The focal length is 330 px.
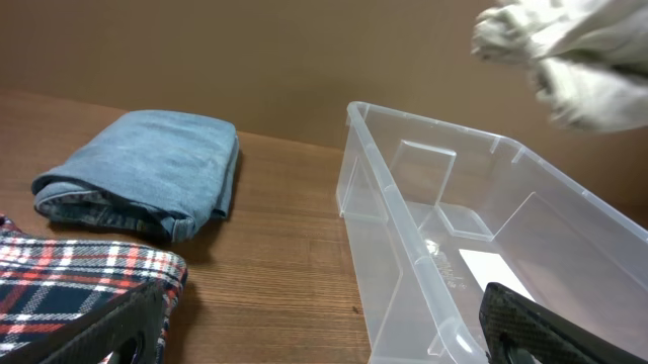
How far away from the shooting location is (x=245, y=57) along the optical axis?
53.6cm

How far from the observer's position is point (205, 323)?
0.882 ft

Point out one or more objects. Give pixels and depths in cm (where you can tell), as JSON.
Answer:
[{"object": "container", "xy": [402, 235], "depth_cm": 22.3}, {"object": "cream cloth", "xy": [567, 51]}]

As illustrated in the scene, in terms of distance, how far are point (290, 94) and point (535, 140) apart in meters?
0.513

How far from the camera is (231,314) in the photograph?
11.07 inches

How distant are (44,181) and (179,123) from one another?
7.31 inches

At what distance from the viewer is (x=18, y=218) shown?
31.0 centimetres

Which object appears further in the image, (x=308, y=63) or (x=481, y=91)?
(x=481, y=91)

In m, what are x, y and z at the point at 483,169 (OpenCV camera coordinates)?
(0.248, -0.020, 0.513)

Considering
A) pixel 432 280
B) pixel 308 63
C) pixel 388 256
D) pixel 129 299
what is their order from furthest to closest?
pixel 308 63 → pixel 388 256 → pixel 432 280 → pixel 129 299

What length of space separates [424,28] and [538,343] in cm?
56.6

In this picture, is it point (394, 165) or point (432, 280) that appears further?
point (394, 165)

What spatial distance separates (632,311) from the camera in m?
0.312

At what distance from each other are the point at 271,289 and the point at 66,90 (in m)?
0.503

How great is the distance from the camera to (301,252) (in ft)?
1.212

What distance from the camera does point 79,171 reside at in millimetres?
311

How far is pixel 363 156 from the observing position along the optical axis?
344mm

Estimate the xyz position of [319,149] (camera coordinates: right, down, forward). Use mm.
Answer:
(-11, -63, 623)
